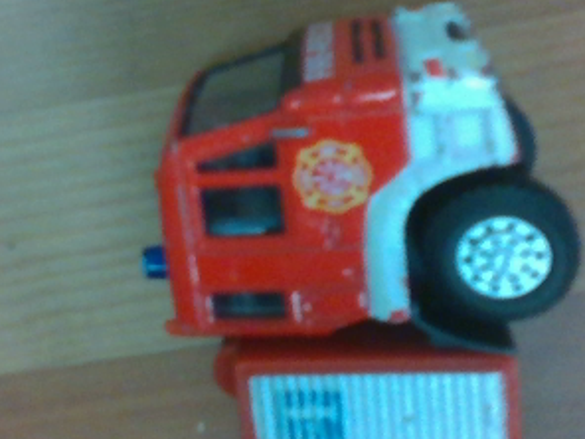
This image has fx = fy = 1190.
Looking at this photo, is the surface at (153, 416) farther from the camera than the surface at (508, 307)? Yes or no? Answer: yes
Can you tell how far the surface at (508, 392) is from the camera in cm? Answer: 14.1 centimeters
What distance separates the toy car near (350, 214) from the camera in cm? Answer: 13.3 centimeters
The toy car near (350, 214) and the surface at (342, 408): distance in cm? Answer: 2.5 centimeters
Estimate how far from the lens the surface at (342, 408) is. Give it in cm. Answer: 14.2 centimeters
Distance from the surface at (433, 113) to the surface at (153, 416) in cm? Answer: 8.2 centimeters
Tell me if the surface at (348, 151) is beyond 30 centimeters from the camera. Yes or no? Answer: no
